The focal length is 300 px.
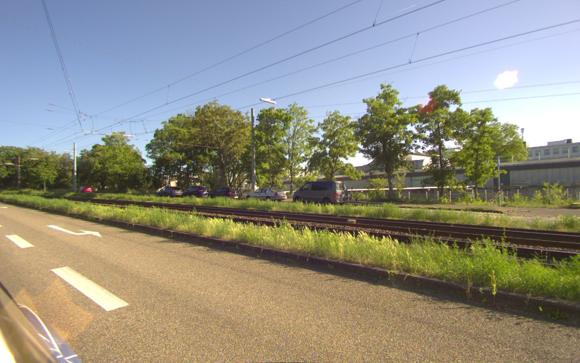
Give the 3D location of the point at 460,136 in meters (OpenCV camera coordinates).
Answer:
(14.29, -3.47, 24.54)

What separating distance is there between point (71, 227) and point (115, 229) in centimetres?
206

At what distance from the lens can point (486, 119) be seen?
23201 millimetres

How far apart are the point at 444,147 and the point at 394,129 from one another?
21.2ft

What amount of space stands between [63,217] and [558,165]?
4818 centimetres

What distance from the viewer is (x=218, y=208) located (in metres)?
19.9

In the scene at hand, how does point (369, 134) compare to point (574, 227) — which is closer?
point (574, 227)

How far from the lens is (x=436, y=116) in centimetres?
2471

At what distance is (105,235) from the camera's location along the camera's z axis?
369 inches

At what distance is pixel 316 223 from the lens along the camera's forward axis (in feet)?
39.2

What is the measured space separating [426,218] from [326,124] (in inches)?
969

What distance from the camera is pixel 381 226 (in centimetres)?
1021

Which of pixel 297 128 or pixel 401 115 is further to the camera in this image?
pixel 297 128

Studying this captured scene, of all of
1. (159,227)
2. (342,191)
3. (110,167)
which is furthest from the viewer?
(110,167)

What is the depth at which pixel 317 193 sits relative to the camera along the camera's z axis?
78.3ft

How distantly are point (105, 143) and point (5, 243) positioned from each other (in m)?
64.7

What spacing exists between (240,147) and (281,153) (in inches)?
604

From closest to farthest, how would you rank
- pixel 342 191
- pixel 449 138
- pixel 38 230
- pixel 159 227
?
pixel 159 227 < pixel 38 230 < pixel 342 191 < pixel 449 138

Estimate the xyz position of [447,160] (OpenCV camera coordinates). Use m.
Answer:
(14.29, -1.73, 26.62)

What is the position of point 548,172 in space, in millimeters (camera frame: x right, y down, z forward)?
(31772, -877, 36414)

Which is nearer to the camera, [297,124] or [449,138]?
[449,138]

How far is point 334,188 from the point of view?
22951 millimetres

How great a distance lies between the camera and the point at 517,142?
77.4 meters
